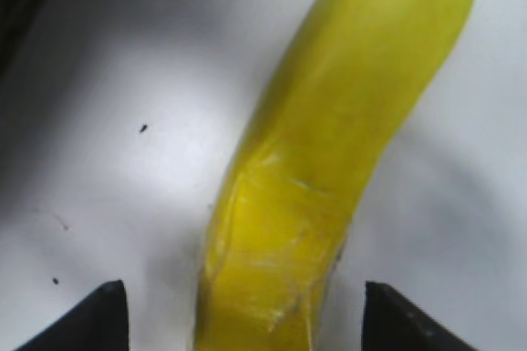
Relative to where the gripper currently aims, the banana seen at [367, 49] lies 3 centimeters right and 7 centimeters up.
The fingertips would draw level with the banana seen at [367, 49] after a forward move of 2 centimeters.
